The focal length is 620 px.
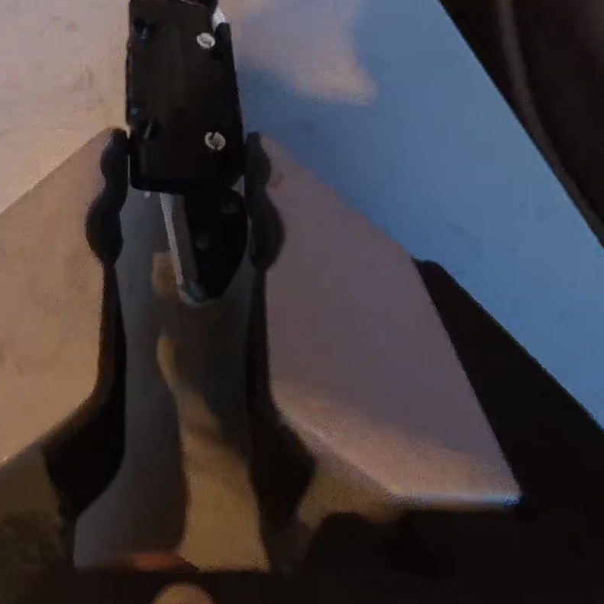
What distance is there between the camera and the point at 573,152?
0.809 feet

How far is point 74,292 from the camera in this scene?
0.279 feet

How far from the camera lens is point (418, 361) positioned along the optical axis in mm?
84

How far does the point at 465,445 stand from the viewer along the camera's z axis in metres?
0.076

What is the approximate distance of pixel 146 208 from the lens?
160mm

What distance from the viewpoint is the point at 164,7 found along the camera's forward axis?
0.483 feet
